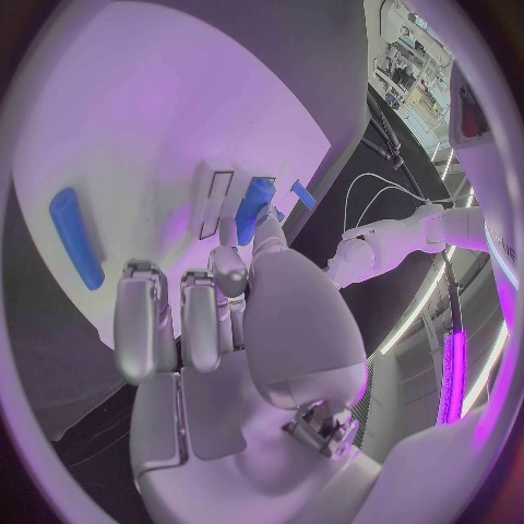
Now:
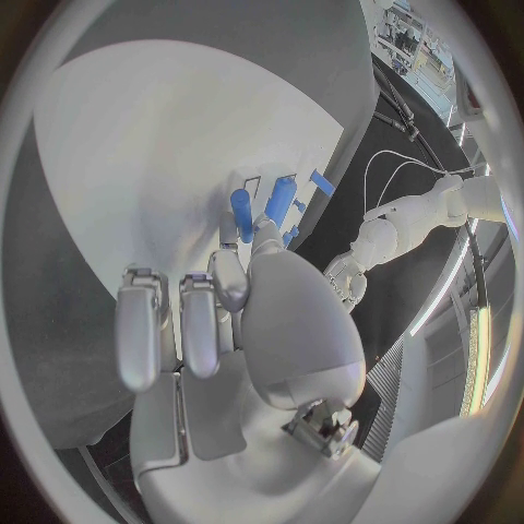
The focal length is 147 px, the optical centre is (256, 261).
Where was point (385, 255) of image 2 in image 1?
[361, 275]
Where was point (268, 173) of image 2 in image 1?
[243, 169]
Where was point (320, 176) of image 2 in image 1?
[302, 188]
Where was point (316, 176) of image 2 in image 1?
[298, 187]
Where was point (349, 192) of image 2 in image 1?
[330, 210]
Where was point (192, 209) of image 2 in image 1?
[152, 196]
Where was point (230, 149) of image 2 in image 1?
[202, 134]
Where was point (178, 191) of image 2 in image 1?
[136, 172]
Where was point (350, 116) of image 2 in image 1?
[340, 133]
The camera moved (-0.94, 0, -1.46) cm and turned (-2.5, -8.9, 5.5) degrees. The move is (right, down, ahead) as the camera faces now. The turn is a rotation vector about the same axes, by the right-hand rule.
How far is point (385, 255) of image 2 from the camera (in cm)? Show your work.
In image 1: (361, 275)
Lens distortion: too large to triangulate
Depth by eye ≈ 25.5 cm
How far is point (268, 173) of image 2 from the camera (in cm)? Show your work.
In image 1: (243, 169)
Lens distortion: too large to triangulate
Depth by eye ≈ 13.9 cm
